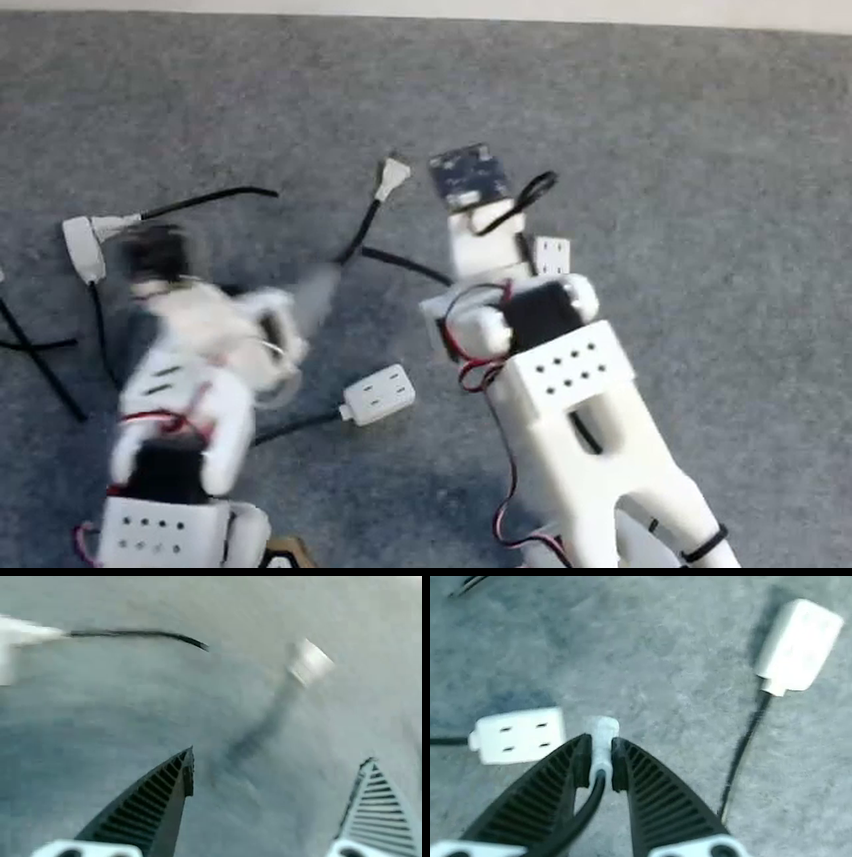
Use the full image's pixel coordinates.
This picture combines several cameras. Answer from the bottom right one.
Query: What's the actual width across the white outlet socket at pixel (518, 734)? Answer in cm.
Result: About 3.0 centimeters.
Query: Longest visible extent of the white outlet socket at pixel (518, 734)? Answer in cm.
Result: About 6.0 centimeters.
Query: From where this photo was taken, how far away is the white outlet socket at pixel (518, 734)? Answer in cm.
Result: About 19.6 centimeters.
